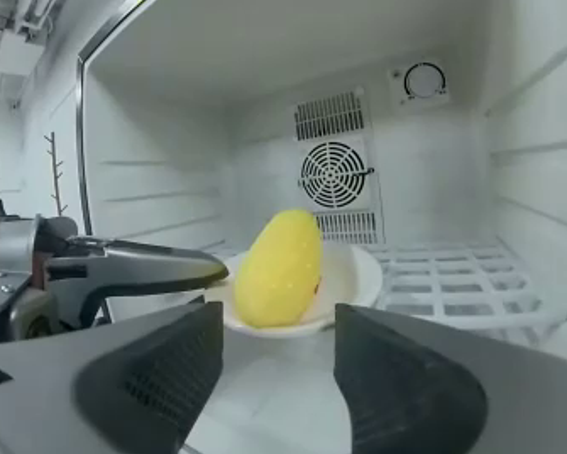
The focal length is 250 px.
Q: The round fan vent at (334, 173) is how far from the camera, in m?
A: around 0.303 m
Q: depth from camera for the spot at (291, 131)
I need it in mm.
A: around 321 mm
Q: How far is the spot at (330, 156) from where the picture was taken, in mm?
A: around 302 mm
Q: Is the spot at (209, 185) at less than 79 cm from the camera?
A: yes
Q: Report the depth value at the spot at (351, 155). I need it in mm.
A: around 290 mm
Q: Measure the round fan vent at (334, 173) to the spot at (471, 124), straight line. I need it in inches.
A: around 6.5 in
